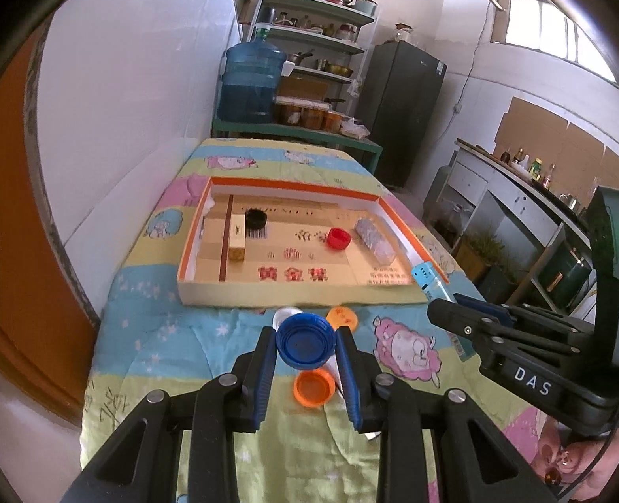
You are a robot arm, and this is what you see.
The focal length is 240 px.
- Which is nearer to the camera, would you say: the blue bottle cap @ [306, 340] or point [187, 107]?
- the blue bottle cap @ [306, 340]
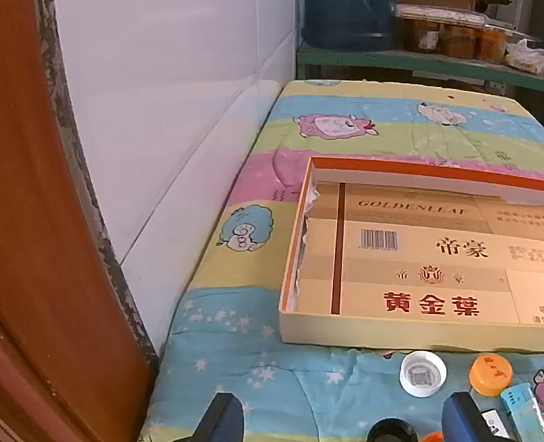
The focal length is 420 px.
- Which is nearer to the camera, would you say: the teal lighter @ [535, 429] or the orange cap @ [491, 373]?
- the teal lighter
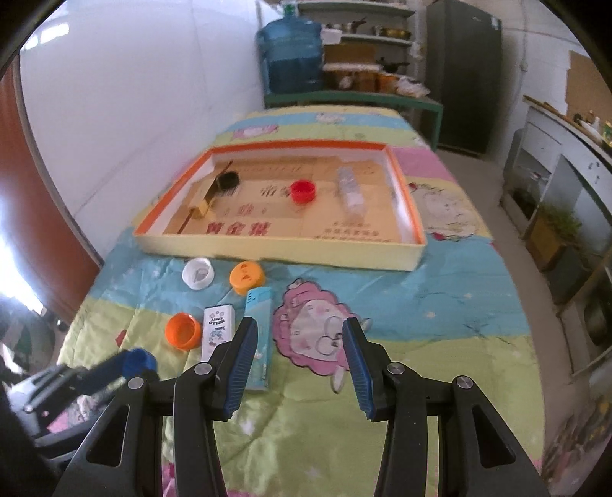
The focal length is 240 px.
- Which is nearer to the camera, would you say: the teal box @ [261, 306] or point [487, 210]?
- the teal box @ [261, 306]
